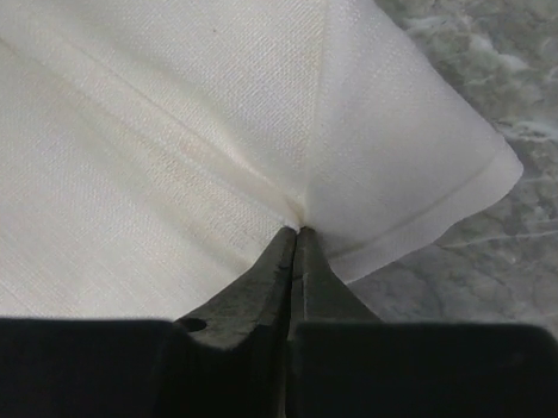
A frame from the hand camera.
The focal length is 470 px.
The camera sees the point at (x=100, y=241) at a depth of 164 mm.
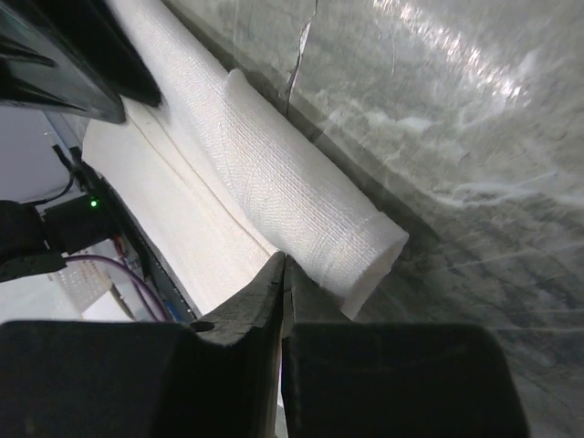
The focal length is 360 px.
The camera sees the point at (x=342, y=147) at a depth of 108 mm.
